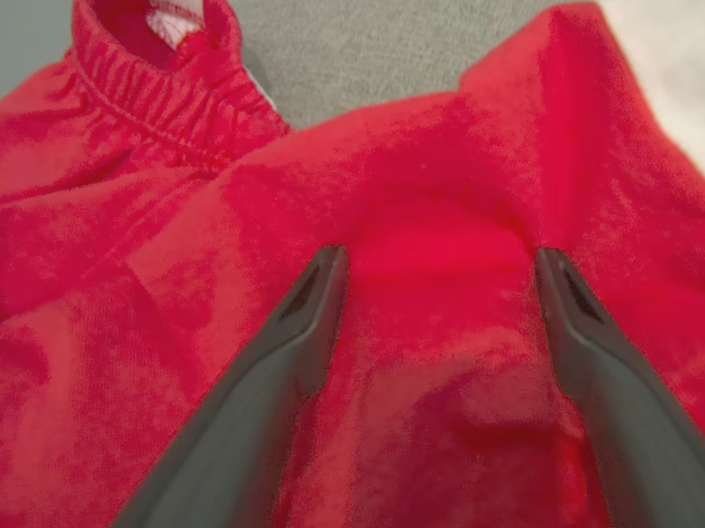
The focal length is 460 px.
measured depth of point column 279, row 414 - 7.5 centimeters
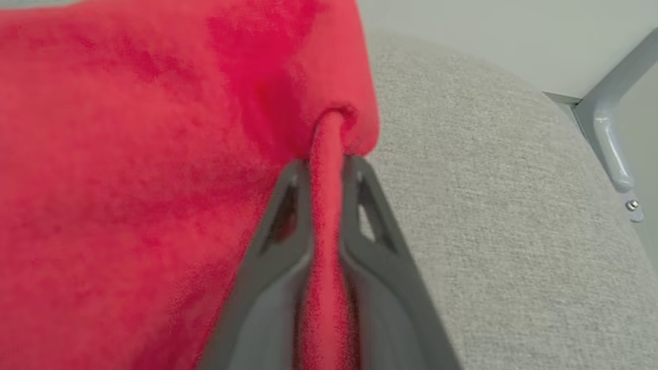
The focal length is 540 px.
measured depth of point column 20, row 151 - 14.7 centimeters
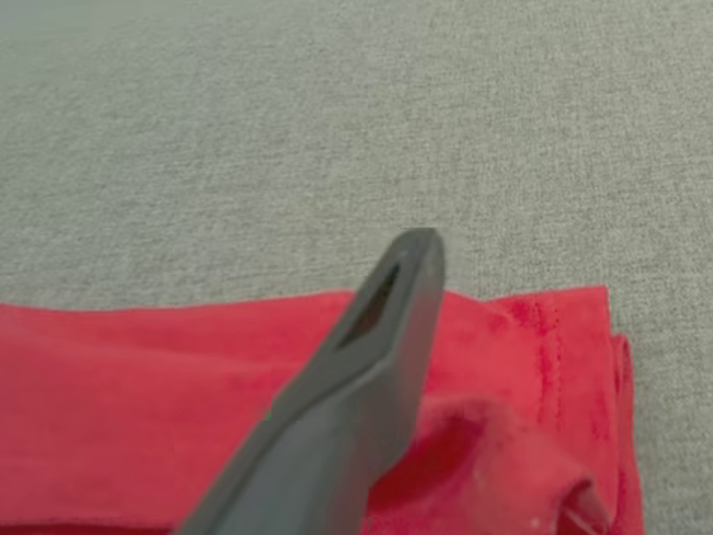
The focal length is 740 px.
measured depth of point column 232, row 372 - 18.0 centimeters
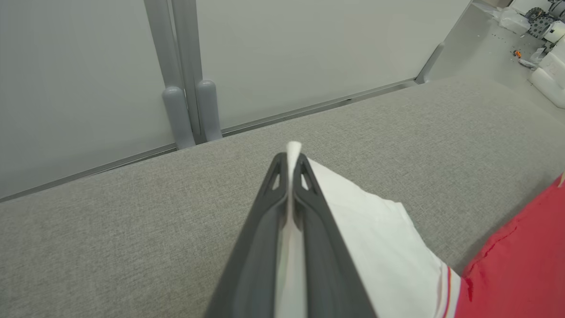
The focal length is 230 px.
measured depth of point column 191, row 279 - 14.9 centimeters
